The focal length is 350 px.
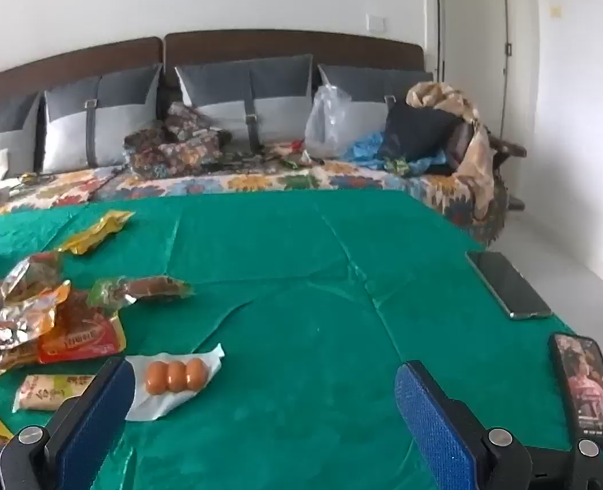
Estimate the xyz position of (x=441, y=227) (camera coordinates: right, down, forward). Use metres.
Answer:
(0.251, -0.033, 0.597)

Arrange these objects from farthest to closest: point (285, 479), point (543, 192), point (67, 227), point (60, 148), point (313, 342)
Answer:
point (543, 192), point (60, 148), point (67, 227), point (313, 342), point (285, 479)

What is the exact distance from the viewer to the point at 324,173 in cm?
115.9

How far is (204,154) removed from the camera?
1.087 metres

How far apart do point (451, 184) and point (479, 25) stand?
150.4 centimetres

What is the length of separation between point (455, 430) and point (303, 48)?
1626 millimetres

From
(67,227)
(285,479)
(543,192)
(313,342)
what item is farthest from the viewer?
(543,192)

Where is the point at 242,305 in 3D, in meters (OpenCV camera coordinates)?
(-0.062, 0.064, 0.368)

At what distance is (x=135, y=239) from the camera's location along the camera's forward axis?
0.502m

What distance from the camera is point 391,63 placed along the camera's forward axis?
4.925 feet

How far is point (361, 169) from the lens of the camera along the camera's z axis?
124.2 cm

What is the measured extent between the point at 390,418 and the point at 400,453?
3.3cm

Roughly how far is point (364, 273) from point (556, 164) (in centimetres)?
205.0

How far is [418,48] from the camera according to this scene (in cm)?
152.4

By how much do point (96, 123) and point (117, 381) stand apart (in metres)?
1.444

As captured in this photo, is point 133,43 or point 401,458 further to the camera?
point 133,43

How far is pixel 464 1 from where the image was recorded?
1667 mm

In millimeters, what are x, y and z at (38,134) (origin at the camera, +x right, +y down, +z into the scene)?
(-1193, -541, 1240)

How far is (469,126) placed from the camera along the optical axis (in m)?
1.191

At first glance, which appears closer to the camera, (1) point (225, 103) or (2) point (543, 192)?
(1) point (225, 103)

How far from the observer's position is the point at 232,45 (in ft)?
4.446

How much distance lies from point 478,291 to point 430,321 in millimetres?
110

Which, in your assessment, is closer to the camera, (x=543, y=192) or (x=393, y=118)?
(x=393, y=118)
